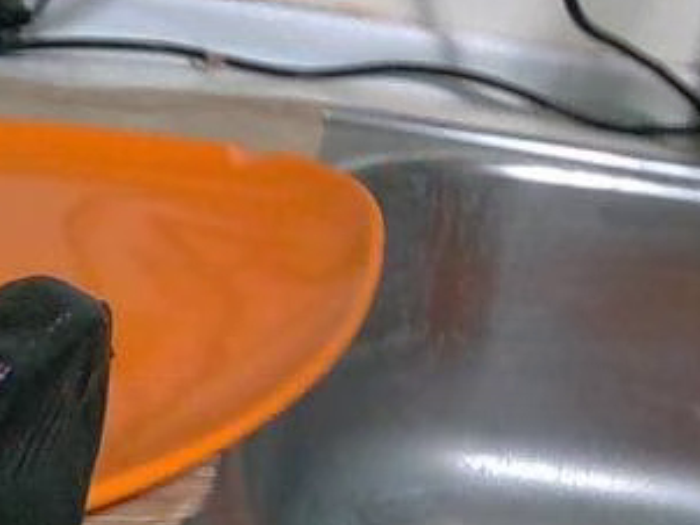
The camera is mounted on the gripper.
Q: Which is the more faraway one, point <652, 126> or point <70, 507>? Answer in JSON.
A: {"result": "point <652, 126>"}
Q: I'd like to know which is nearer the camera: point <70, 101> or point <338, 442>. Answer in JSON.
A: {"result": "point <70, 101>"}
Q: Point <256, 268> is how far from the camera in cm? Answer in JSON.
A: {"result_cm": 23.8}
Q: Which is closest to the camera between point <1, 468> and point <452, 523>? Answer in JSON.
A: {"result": "point <1, 468>"}
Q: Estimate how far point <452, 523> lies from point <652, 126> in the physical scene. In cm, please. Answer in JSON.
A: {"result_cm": 24.4}
